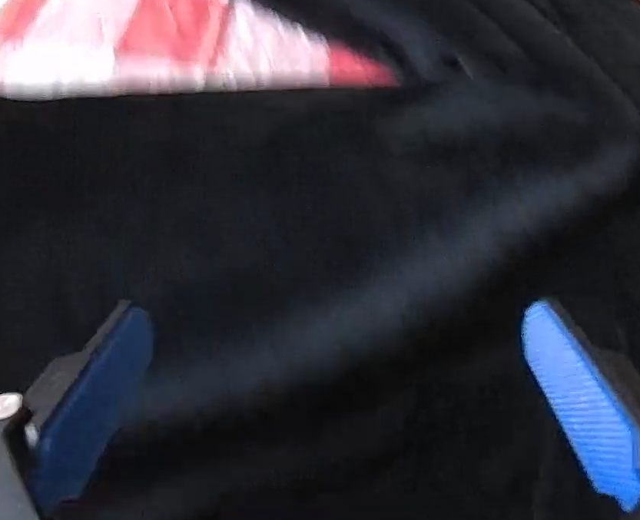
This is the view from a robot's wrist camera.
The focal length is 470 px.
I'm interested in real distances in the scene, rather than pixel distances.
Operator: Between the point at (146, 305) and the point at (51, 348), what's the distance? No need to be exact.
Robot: 5 cm
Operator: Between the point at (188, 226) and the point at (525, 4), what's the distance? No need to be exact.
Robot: 30 cm
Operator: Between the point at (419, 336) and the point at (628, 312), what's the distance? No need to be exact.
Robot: 15 cm
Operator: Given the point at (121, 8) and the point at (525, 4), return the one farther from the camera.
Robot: the point at (525, 4)
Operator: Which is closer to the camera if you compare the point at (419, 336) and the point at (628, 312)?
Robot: the point at (419, 336)
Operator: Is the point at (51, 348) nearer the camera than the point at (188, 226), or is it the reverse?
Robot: the point at (51, 348)
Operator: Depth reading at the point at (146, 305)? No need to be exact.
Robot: 20 cm
